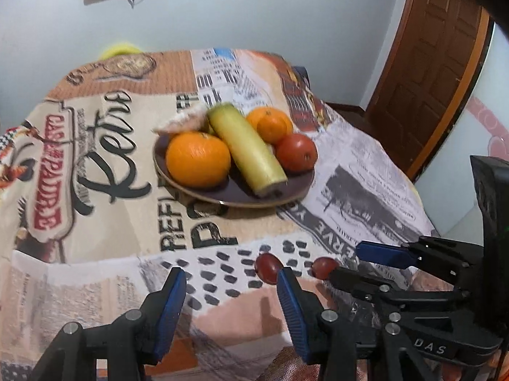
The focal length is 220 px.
grip width for the orange near (196,158) = 6.1 cm
d(the orange near (196,158), the dark plate near (235,192)) = 5.6 cm
the orange near (196,158) observed depth = 19.0 cm
